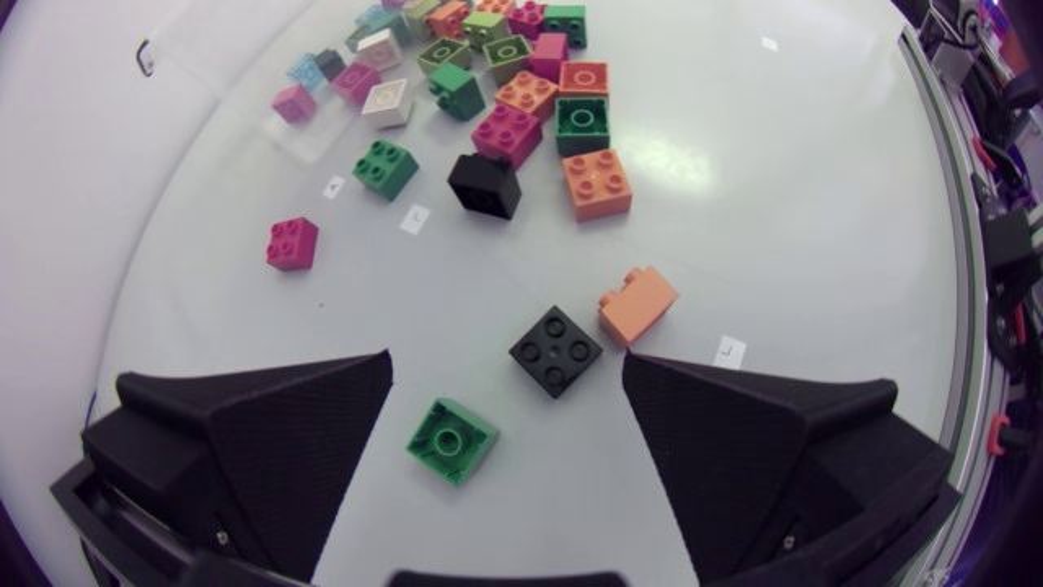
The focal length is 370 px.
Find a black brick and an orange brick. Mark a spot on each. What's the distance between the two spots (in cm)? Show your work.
Black brick: pixel (556, 353), depth ≈ 16.3 cm
Orange brick: pixel (634, 305), depth ≈ 15.1 cm
Gap in the image plane ≈ 3.9 cm
Depth gap = 16.3 - 15.1 = 1.2 cm
Distance = √(gap in the image plane² + depth gap²) = √(3.9² + 1.2²) = 4.1 cm
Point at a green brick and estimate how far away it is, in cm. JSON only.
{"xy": [452, 441], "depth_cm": 16.3}
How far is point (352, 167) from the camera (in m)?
0.259
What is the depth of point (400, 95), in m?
0.243
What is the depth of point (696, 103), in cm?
21.6
